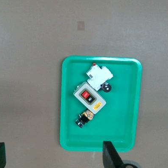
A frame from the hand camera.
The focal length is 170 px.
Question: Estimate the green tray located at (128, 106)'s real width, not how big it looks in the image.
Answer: Something like 26.5 cm.

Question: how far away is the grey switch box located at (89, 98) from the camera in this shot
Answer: 52.7 cm.

